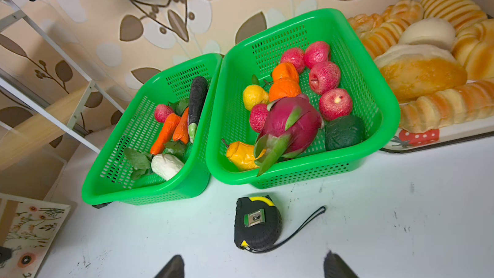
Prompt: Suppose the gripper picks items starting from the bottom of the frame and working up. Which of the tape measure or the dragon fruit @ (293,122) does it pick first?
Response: the tape measure

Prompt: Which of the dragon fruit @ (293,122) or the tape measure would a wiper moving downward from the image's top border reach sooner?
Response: the dragon fruit

